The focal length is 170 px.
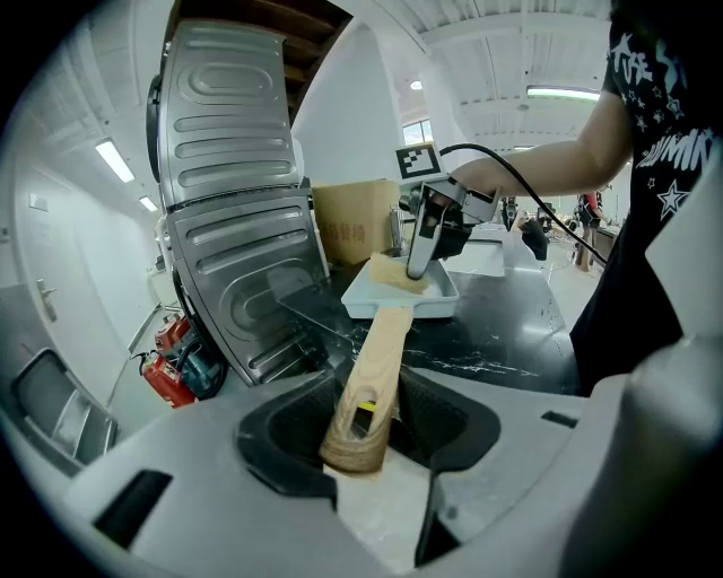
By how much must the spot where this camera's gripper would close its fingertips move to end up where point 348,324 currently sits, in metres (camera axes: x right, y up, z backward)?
(-0.030, -0.002, -0.139)

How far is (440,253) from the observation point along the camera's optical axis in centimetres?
25.3

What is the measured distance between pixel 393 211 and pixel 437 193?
445 mm

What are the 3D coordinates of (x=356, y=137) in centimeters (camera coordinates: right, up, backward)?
(-5.6, 123.6, -113.2)

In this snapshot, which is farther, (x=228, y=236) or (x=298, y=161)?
(x=298, y=161)

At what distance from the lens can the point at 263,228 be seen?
525 mm

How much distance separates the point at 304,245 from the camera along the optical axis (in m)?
0.667

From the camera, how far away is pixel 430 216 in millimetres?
211

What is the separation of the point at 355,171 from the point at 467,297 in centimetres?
146.0

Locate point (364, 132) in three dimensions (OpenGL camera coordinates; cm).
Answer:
(0.9, 123.0, -107.8)

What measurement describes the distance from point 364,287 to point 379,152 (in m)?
1.287

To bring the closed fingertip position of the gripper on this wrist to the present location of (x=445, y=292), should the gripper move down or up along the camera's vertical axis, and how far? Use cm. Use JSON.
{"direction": "up", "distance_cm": 4.5}

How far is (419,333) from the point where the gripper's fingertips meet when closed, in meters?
0.112

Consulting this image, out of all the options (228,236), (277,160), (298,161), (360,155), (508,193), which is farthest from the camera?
(360,155)

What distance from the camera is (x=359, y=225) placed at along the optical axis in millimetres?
764

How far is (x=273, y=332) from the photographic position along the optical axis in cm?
62.0

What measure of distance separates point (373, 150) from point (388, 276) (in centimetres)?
135.2

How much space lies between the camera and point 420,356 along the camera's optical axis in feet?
0.560

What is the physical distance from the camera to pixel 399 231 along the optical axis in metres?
0.633

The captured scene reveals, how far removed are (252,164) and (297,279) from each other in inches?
17.95

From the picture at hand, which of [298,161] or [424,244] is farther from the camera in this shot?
[298,161]

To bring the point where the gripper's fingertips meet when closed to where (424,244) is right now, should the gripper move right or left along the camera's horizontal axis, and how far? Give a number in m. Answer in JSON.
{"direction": "right", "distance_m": 0.074}

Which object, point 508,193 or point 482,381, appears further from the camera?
point 508,193

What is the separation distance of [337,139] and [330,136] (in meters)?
0.104

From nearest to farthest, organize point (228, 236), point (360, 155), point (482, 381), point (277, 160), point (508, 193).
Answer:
point (482, 381), point (508, 193), point (228, 236), point (277, 160), point (360, 155)

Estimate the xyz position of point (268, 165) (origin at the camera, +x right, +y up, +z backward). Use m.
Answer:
(-0.331, 0.428, -0.476)

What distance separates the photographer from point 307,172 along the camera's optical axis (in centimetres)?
163.4
